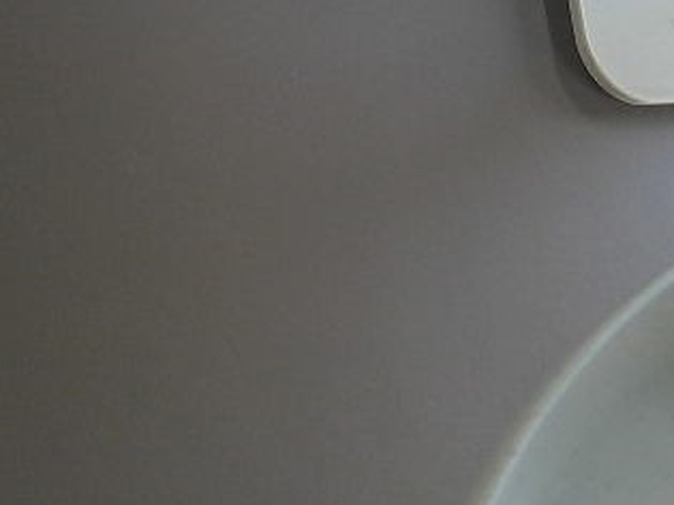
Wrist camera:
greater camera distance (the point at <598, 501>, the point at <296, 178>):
The point at <296, 178>
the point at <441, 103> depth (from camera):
43.9 cm
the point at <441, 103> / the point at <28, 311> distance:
19.7 cm
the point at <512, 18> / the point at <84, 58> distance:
19.7 cm
